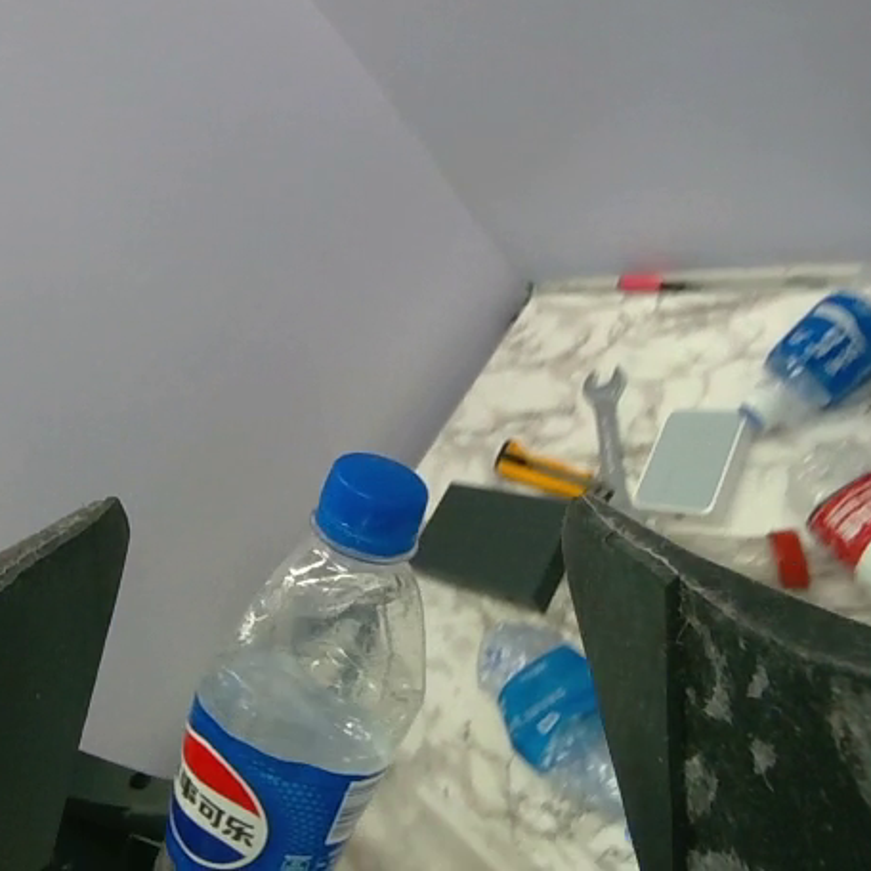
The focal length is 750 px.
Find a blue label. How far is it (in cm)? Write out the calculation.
Pixel: (843, 344)
Edge pixels: (804, 319), (868, 382)
Size in the image = √((868 − 804)² + (382 − 319)²) = 90 px
Actual size ≈ 6.6 cm
Depth = focal length × actual size ÷ size in the image = 750 × 6.6 ÷ 90 = 55.0 cm
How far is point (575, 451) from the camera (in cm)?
72.8
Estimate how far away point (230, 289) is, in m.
0.766
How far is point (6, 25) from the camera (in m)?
0.622
